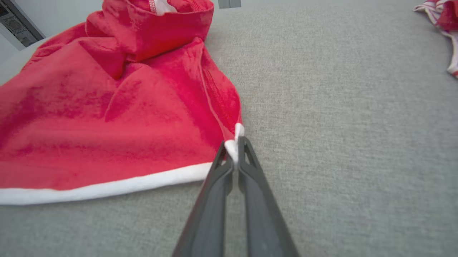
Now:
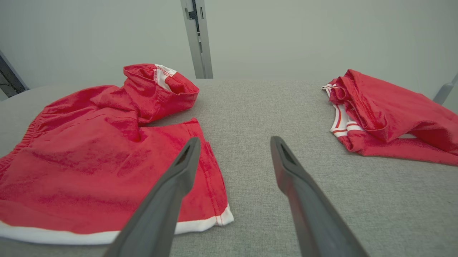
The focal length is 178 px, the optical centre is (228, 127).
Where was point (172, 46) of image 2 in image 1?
out of view
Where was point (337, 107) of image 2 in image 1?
[452, 35]
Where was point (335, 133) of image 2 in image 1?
[457, 76]
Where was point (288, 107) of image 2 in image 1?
[367, 34]
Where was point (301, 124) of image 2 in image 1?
[395, 59]
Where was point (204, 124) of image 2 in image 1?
[234, 61]
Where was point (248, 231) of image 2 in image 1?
[315, 241]
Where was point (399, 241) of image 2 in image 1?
out of view
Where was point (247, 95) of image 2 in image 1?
[297, 19]
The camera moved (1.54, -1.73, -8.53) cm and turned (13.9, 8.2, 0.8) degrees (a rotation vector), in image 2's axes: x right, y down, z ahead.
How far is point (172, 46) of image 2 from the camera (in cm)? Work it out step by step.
In image 1: out of view, so can't triangulate
Depth: about 70.0 cm
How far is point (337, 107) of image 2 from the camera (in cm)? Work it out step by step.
In image 1: (452, 35)
Lens distortion: too large to triangulate
Depth: about 29.5 cm
